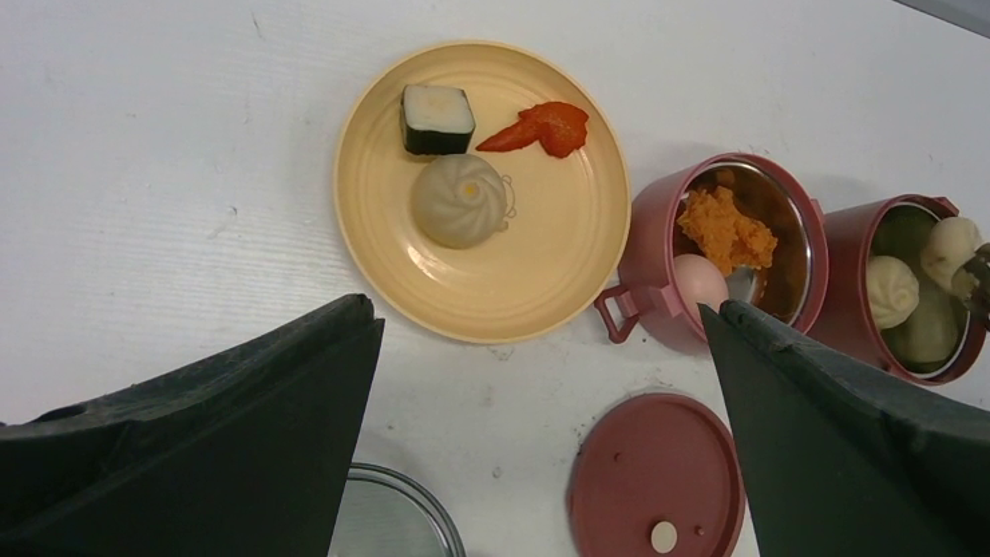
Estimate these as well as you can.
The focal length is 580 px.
<question>Which way, and how far, should the hand shift sideways to be centered on the maroon container at x=844, y=330? (in meters)</question>
<answer>0.210 meters to the right</answer>
<question>How much approach distance remains between the fingertips and the maroon container at x=844, y=330? (in meters)</question>
<answer>0.140 meters</answer>
<question>does the gripper need to shift right to line up with the yellow plate at x=494, y=292
Return a boolean.</question>
<answer>false</answer>
<question>Measured only along the gripper's pointing direction, how far away from the fingertips is the yellow plate at x=494, y=292? (in meters)</question>
<answer>0.138 meters</answer>
<question>What's the fingertip-to-target distance if the target is the round whitish bun at x=891, y=283? (in meters)</question>
<answer>0.401 meters</answer>
